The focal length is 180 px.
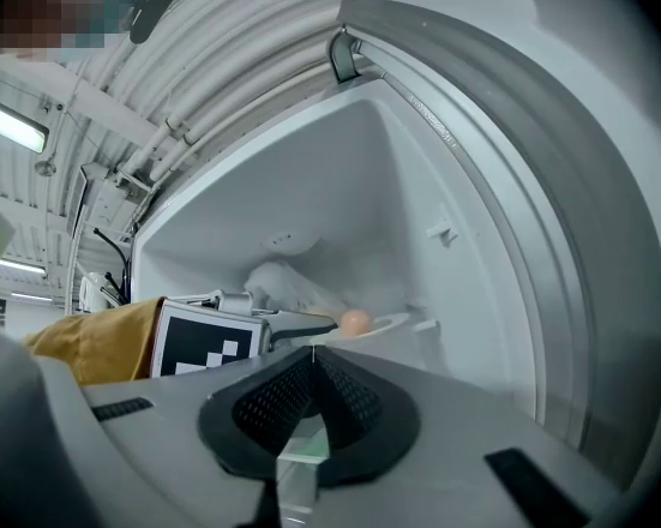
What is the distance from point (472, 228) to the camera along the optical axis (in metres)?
0.10

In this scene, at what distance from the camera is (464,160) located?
0.280 ft

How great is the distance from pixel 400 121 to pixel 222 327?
0.19m

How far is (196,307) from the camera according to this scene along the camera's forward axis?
0.07m

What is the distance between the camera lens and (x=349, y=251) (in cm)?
51.1

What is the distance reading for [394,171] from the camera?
0.637ft

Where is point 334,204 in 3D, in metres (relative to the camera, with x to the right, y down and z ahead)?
(0.007, -0.096, 0.285)

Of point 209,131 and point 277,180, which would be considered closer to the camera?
point 277,180

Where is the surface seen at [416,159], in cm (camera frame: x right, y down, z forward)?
(7.1, -8.4, 12.9)

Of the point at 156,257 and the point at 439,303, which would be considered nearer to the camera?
the point at 439,303

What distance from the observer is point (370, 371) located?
7.8 cm

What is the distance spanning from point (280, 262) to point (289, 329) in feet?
0.85

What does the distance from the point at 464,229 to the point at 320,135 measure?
158 millimetres

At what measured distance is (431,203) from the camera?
139 mm

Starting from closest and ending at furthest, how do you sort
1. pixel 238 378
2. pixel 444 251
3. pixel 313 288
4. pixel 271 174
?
pixel 238 378, pixel 444 251, pixel 271 174, pixel 313 288

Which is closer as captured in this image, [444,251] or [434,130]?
[434,130]

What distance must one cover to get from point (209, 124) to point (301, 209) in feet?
3.88

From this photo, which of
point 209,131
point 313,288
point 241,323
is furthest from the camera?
point 209,131

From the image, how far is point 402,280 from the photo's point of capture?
1.472 ft

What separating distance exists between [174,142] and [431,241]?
155.6 centimetres

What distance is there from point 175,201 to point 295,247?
0.790ft

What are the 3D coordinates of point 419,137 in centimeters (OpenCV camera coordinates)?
(6.8, -9.4, 11.4)

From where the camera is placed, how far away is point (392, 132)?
14.4 cm
